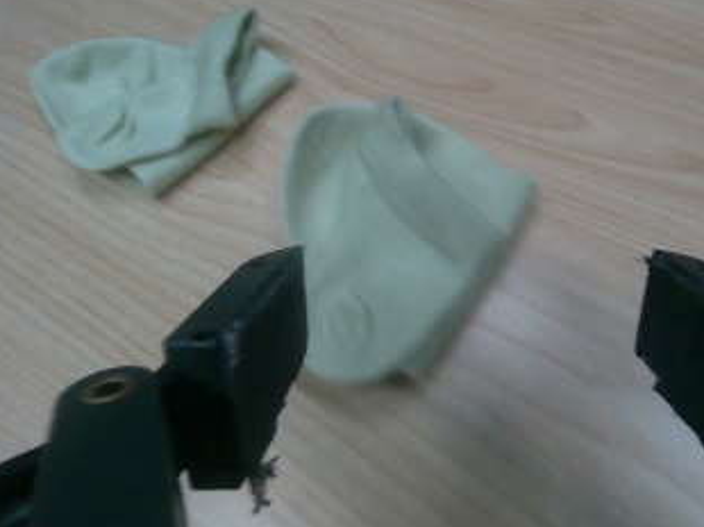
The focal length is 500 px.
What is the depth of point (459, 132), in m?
0.200
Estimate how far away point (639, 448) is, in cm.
13.6
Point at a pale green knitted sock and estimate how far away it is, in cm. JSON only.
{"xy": [146, 101], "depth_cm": 20.6}
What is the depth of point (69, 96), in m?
0.217
